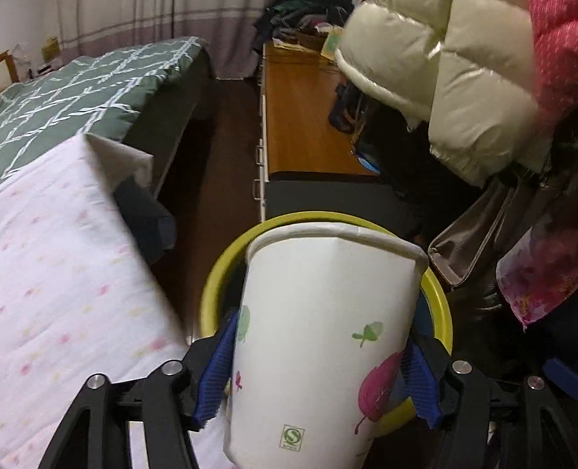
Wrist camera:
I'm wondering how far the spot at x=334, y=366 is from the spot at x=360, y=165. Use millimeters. 585 mm
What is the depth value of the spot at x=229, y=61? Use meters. 2.269 m
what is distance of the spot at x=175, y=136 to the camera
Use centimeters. 118.3 cm
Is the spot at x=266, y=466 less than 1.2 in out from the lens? nope
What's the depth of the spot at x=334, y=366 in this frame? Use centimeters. 7.1 cm
